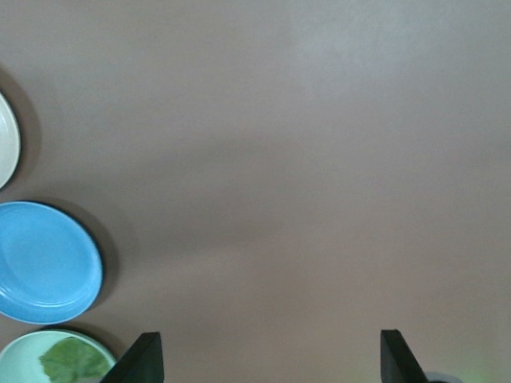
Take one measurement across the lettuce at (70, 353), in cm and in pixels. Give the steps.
Real span ~ 7.6 cm
Opposite edges: (64, 338), (82, 379)
Apparent span = sqrt((82 - 64)**2 + (379 - 338)**2) = 45 px
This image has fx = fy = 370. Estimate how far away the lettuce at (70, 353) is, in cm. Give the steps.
Depth = focal length * real span / apparent span = 370 * 7.6 / 45 = 62.5 cm
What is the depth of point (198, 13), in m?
0.473
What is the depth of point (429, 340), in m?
0.617
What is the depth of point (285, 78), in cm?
49.8
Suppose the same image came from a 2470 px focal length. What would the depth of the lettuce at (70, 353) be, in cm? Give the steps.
Depth = focal length * real span / apparent span = 2470 * 7.6 / 45 = 417.2 cm
